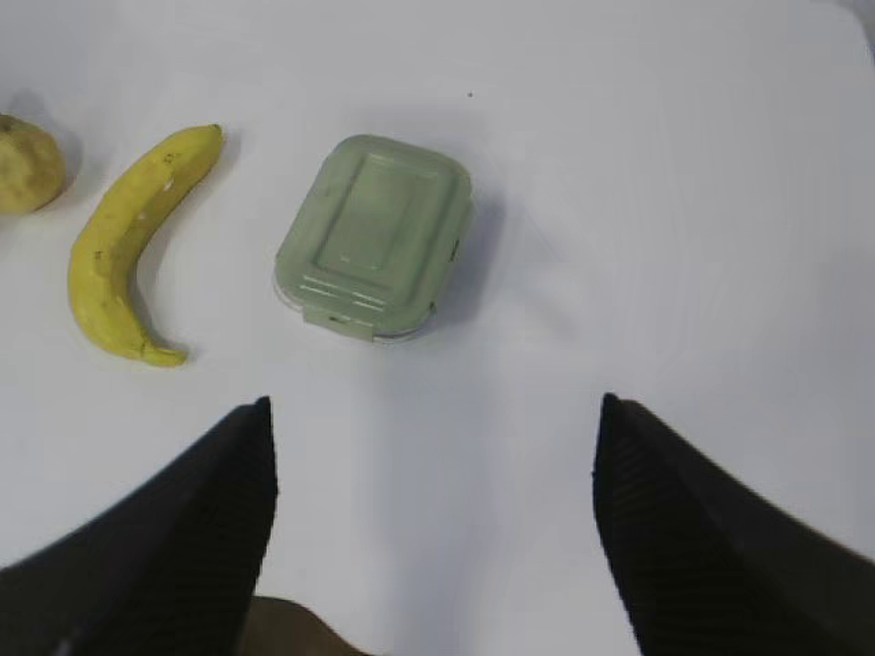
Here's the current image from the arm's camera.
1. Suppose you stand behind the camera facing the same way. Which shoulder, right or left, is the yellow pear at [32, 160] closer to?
left
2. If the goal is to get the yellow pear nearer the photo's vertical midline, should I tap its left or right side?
left
